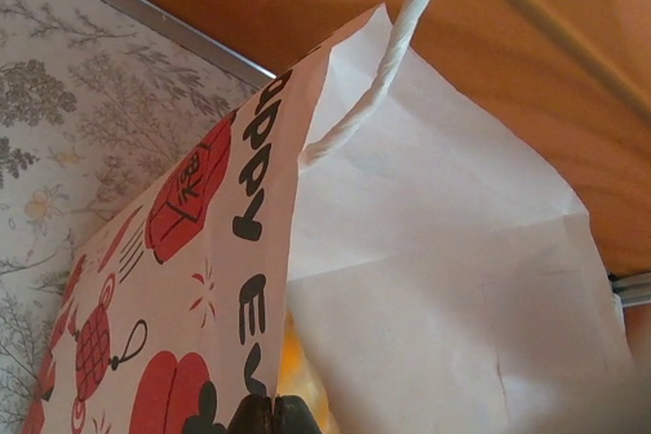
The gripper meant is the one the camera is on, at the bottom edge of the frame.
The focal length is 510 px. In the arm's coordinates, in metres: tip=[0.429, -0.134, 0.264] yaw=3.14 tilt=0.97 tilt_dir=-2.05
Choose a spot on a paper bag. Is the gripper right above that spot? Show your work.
Paper bag: at (171, 323)
Where the gripper would land: (128, 426)
Error right in the picture ~ 0.007 m
Error up in the picture ~ 0.032 m
Picture right, in the arm's axes = (cos(yaw), sin(yaw)) = (cos(3.14), sin(3.14)) = (-1.000, 0.002)
Picture up, in the arm's axes = (-sin(yaw), cos(yaw)) = (-0.002, -1.000)
Move = error right * picture right + error up * picture up = 0.007 * (-1.000, 0.002) + 0.032 * (-0.002, -1.000) = (-0.007, -0.032) m
Target = tip + move = (0.429, -0.134) + (-0.007, -0.032) = (0.422, -0.166) m
Distance to move = sqrt((-0.007)**2 + (-0.032)**2) = 0.033 m
Lined up (within 0.02 m)? 0.033 >= 0.02, so no
